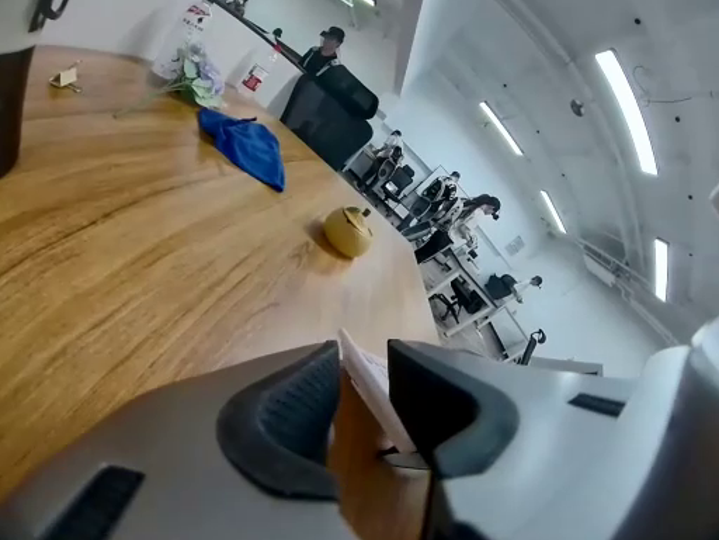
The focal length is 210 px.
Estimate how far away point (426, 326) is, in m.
0.437
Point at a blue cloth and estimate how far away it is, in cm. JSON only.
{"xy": [252, 148], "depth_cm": 36.6}
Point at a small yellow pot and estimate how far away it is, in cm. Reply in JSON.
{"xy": [348, 231], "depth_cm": 36.1}
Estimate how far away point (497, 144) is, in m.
3.931
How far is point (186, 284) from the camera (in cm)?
14.6
